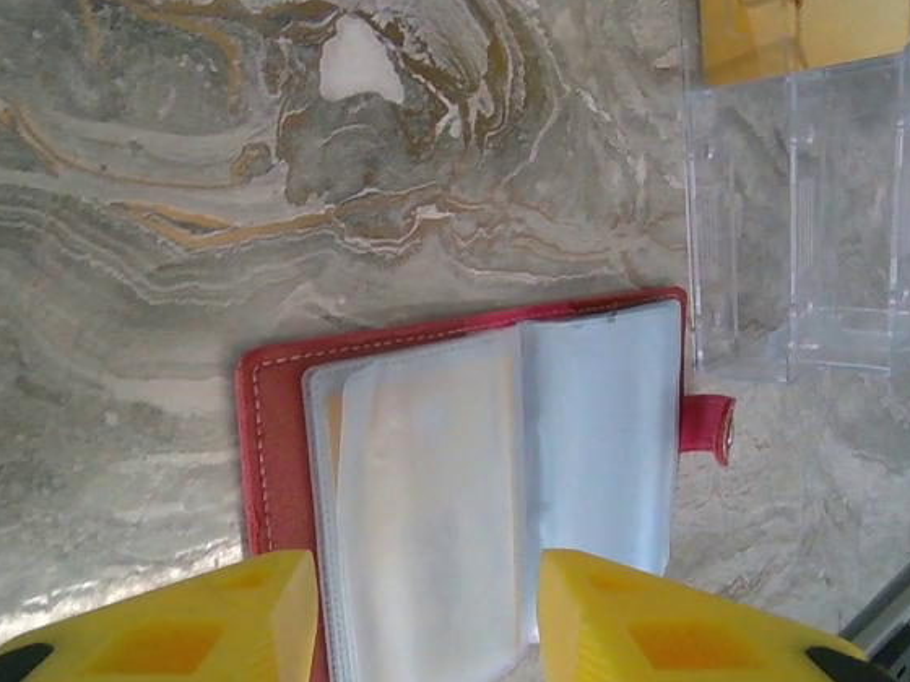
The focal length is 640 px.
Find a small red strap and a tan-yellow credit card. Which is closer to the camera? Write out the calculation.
Small red strap: at (707, 416), depth ~ 21.8 cm
Tan-yellow credit card: at (779, 12), depth ~ 19.8 cm
Depths: 19.8 < 21.8
Answer: tan-yellow credit card
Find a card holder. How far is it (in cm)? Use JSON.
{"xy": [480, 450], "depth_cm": 16.0}
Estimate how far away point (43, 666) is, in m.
0.060
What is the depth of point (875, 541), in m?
0.388
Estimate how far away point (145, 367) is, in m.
0.121
